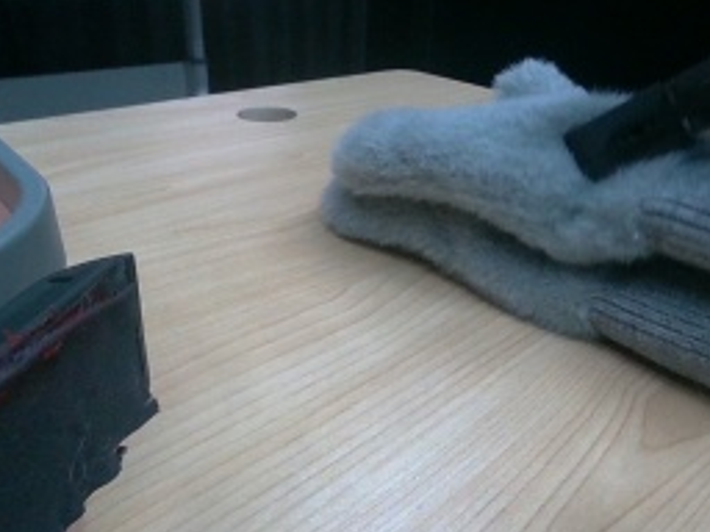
Q: What's the range from the camera to the surface at (495, 430)?
A: 0.187 m
Q: In this picture, how far from the camera is the surface at (517, 261)?
A: 0.245 m
Q: Give the depth of the surface at (331, 217) relative to the camera.
A: 0.304 m
